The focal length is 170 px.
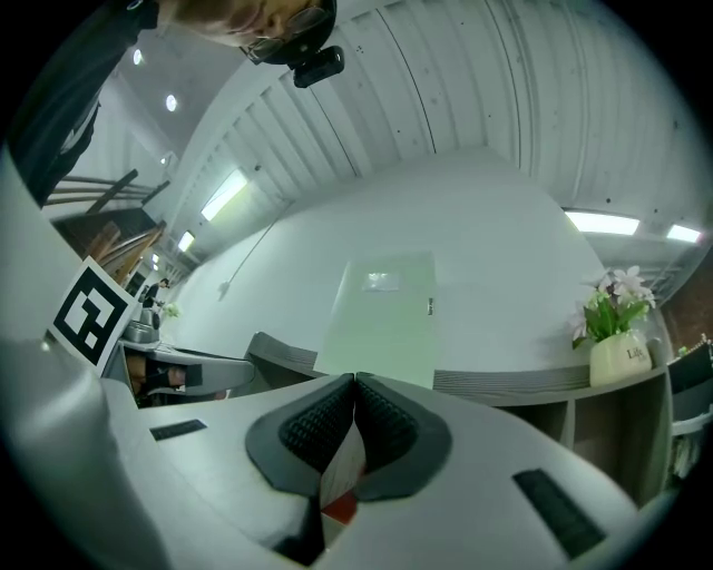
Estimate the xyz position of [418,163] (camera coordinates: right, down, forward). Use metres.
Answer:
(0.471, -0.935, 1.087)

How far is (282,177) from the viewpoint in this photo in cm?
154.1

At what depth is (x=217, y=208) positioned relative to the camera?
1571 millimetres

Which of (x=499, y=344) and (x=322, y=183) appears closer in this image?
(x=499, y=344)

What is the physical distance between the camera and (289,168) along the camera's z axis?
1.466 meters

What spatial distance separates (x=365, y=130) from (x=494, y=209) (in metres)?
1.246

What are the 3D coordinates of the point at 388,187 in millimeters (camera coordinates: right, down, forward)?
(200, -621, 979)

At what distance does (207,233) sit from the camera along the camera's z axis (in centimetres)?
240.7

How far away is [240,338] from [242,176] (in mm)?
1463

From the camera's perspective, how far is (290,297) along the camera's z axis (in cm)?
68.2

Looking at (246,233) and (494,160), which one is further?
(246,233)

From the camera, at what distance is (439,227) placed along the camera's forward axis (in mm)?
573

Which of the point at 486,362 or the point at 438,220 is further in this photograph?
the point at 438,220

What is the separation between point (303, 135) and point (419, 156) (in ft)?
3.446

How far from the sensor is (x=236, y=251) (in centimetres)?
161.2

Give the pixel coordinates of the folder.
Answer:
[384, 317]

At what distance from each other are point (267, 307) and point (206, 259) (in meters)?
3.398

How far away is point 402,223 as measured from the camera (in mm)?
679
